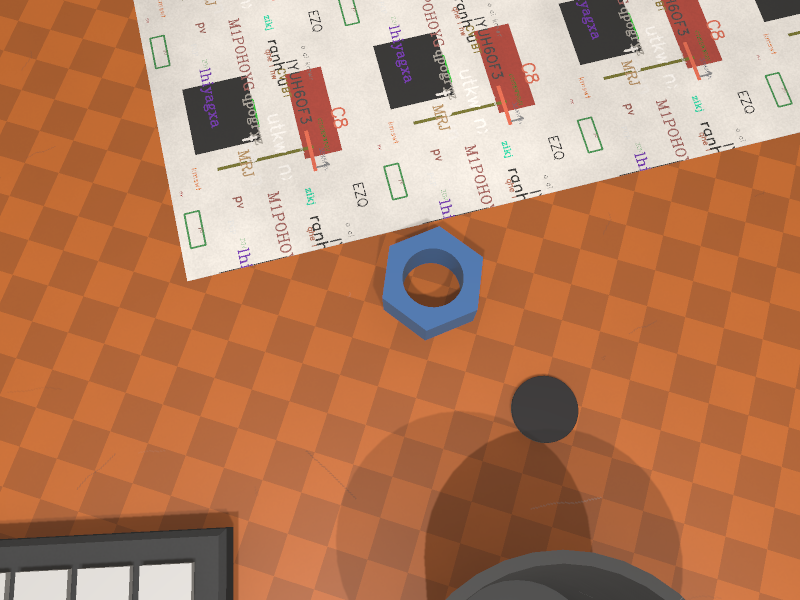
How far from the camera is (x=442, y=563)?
24.3cm

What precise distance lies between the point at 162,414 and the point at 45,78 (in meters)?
0.141

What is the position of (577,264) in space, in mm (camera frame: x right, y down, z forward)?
(64, -13, 268)

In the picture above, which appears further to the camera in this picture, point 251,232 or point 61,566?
point 251,232

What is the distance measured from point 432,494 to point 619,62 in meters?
0.179

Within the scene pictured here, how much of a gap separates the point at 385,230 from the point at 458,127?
1.96 inches

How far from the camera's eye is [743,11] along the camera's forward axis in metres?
0.294

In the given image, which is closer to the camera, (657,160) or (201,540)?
(201,540)

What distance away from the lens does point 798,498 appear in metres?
0.248

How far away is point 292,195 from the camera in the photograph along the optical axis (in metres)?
0.275

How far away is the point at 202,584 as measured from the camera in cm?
22.9

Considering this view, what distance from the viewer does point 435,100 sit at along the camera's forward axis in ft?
0.934

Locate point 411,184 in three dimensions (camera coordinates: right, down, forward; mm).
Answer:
(4, -43, 276)

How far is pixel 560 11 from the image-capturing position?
29.4 centimetres

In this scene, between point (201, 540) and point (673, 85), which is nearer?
point (201, 540)

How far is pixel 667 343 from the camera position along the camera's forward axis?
261 millimetres

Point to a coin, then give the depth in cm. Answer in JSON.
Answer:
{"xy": [544, 409], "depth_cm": 25.4}

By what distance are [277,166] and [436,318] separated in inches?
3.43
